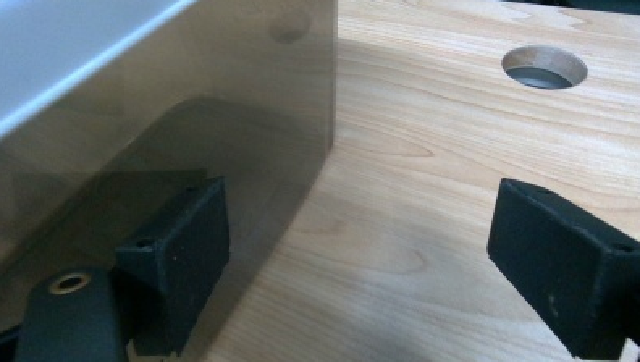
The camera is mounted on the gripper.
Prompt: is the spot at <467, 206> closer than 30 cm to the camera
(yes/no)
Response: Yes

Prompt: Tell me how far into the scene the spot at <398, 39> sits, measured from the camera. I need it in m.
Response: 0.27

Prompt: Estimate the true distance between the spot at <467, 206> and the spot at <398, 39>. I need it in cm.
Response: 16

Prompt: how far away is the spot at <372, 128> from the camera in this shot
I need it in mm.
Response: 208

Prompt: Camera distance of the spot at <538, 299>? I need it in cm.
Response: 8

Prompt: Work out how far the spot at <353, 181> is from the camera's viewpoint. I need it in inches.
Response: 7

